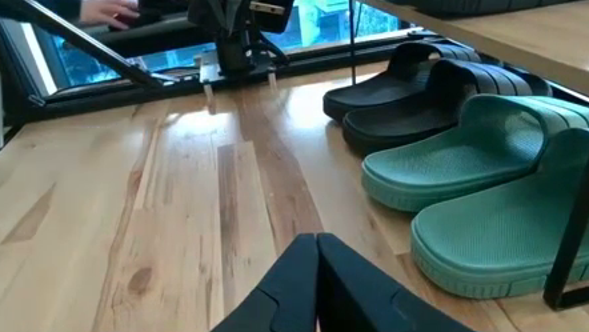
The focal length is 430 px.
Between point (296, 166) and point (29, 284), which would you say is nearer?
point (29, 284)

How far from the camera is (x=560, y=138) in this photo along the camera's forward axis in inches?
13.51

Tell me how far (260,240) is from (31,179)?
32.8cm

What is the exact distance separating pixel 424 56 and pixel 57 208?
0.49 metres

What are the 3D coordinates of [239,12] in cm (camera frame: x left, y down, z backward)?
(7.0, -19.2, -54.6)

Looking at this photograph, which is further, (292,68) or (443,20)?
(292,68)

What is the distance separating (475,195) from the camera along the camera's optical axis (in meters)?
0.34

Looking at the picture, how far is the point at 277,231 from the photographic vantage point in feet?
1.21

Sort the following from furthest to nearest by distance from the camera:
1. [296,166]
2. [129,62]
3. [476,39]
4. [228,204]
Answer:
[129,62] > [296,166] > [228,204] > [476,39]

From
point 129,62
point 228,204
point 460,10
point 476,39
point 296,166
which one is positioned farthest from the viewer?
point 129,62

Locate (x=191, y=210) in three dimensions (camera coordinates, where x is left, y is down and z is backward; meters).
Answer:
(0.100, 0.043, -0.414)

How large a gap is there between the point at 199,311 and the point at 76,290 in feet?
0.36

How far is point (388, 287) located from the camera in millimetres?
76

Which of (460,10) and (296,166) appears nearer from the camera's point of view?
(460,10)

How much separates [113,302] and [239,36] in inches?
19.71

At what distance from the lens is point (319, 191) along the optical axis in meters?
0.42

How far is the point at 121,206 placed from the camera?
435 millimetres

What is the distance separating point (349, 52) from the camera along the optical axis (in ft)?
2.48

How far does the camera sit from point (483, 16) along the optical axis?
329mm

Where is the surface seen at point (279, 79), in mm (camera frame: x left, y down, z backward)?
(26, -144, -727)

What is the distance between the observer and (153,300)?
31.2cm

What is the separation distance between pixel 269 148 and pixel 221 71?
0.27m

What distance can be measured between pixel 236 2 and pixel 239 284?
1.082ft
